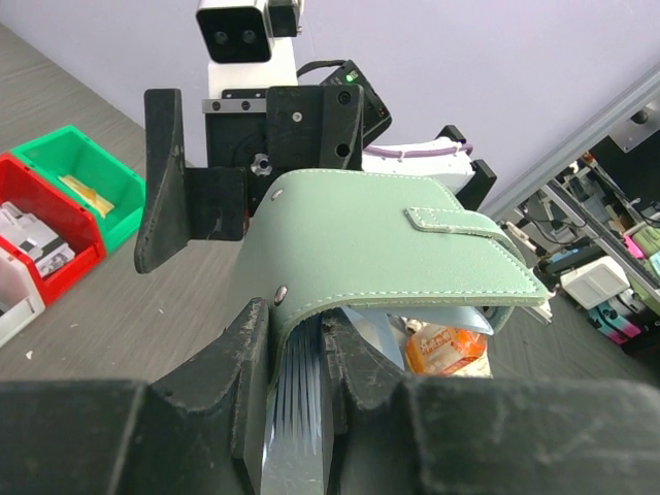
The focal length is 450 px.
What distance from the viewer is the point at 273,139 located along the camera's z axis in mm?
280

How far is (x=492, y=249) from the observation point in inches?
5.98

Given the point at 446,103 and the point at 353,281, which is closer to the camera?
the point at 353,281

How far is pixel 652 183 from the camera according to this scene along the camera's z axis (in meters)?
0.866

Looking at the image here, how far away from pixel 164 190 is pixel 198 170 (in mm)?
44

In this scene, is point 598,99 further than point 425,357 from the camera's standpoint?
No

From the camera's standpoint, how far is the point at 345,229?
0.157 metres

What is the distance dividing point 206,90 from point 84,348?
0.529m

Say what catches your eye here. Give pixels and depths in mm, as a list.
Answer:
- green cover (376, 242): 151 mm
- orange credit card (444, 351): 878 mm

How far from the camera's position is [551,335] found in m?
4.089

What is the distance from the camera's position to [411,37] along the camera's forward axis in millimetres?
732

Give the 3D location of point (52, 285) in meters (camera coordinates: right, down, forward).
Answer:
(-0.341, 0.046, 0.520)

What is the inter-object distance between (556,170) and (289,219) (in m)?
0.764

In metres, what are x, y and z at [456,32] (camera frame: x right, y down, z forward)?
(0.198, -0.339, 0.718)

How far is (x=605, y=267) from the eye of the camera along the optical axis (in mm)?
4635

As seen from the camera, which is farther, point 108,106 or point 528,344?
point 528,344

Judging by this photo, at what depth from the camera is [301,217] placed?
166mm

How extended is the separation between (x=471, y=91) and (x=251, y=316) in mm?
747
